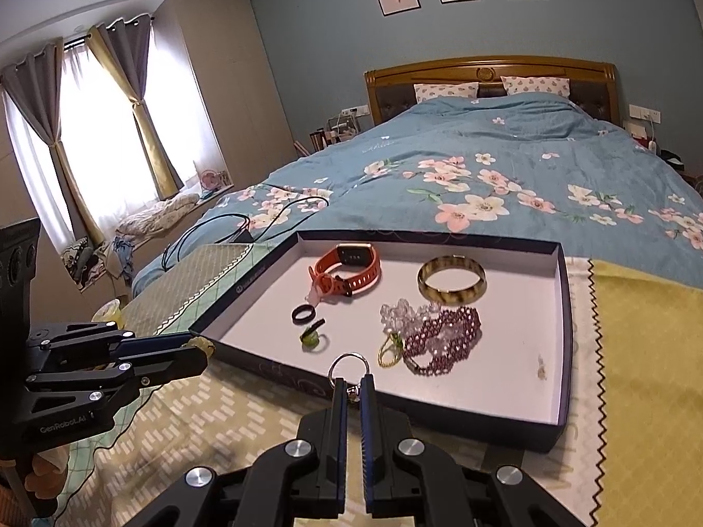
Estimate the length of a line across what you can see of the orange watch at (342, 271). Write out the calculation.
True span ≈ 7.3 cm
Edges: (314, 288), (377, 251)
Span in the image = √((377 − 314)² + (288 − 251)²) = 73 px
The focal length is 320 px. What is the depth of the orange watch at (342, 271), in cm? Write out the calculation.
Distance = focal length × true span ÷ span in the image = 320 × 7.3 ÷ 73 = 32.0 cm
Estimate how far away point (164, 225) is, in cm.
189.5
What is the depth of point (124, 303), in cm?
174.2
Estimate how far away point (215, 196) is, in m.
2.233
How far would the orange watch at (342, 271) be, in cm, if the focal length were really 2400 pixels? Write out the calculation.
Distance = focal length × true span ÷ span in the image = 2400 × 7.3 ÷ 73 = 240.0 cm
